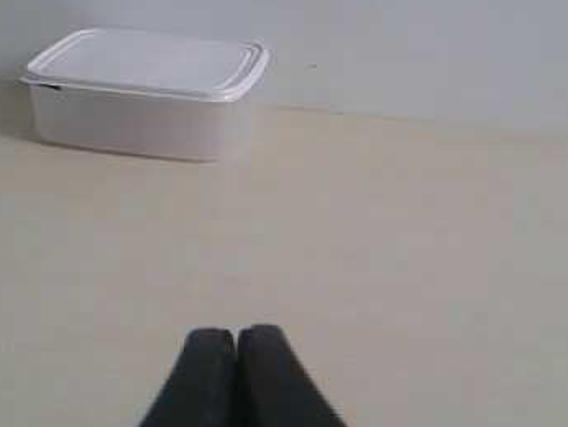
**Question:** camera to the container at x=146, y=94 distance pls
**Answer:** 61.1 cm.

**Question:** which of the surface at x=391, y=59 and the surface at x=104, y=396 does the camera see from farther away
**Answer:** The surface at x=391, y=59.

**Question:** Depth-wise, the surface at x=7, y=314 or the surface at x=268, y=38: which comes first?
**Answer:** The surface at x=7, y=314.

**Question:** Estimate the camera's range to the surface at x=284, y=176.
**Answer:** 62.8 cm.

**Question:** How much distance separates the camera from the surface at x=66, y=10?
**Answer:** 73.2 cm.

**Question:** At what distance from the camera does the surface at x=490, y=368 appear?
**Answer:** 44.8 cm.

